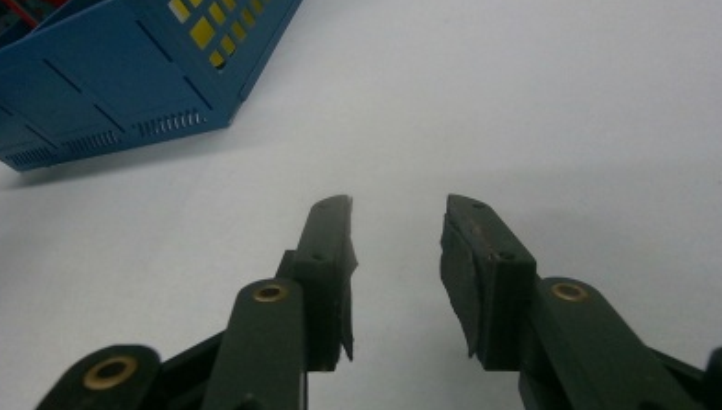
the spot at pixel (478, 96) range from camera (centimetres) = 18.4
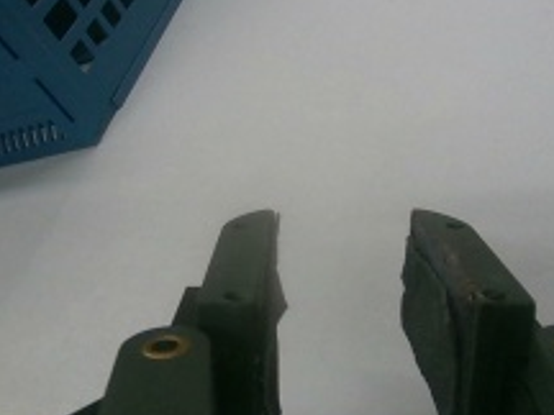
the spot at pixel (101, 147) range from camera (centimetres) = 26.3
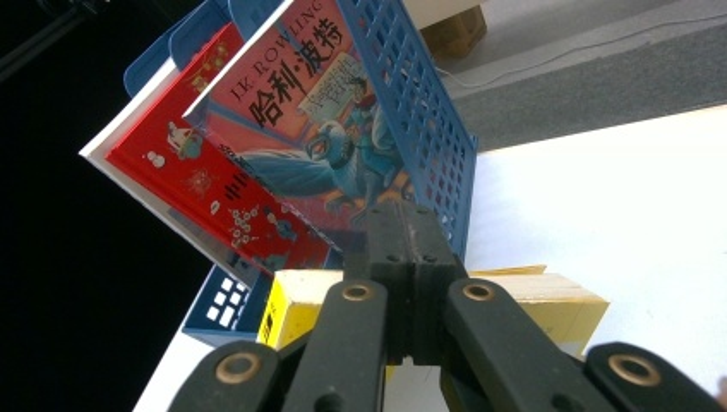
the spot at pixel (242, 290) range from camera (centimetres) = 43.3
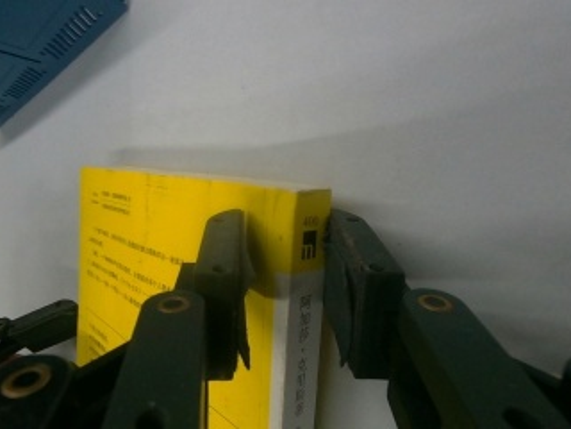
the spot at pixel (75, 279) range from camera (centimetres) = 23.2
